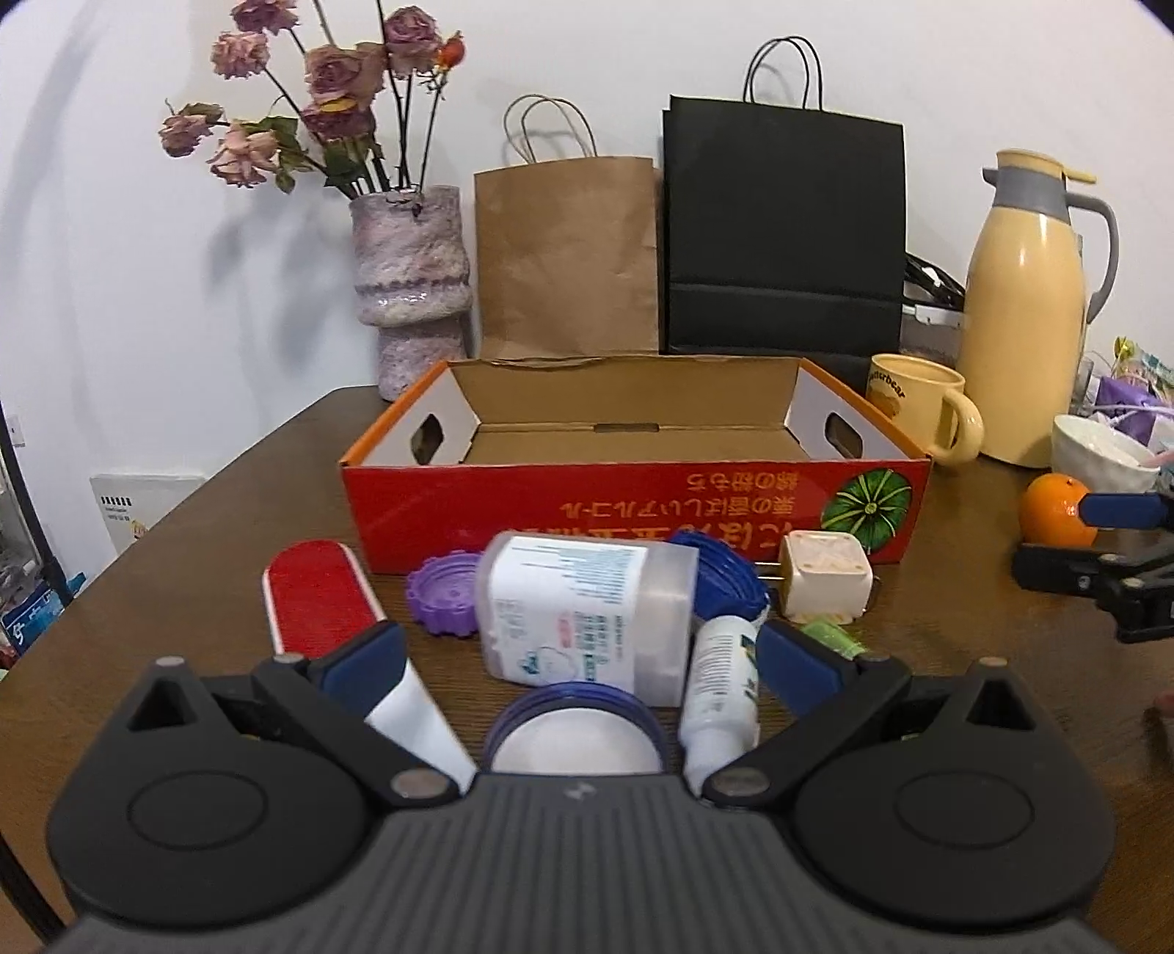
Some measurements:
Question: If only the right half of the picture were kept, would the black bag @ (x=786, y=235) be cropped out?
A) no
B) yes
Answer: A) no

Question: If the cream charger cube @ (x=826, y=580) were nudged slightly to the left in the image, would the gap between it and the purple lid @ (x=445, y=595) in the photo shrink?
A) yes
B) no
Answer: A) yes

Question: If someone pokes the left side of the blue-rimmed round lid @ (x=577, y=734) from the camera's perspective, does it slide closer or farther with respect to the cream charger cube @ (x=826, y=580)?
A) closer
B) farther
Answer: A) closer

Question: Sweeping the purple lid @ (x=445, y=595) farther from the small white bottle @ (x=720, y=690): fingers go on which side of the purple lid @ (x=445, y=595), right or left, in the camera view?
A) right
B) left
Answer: A) right

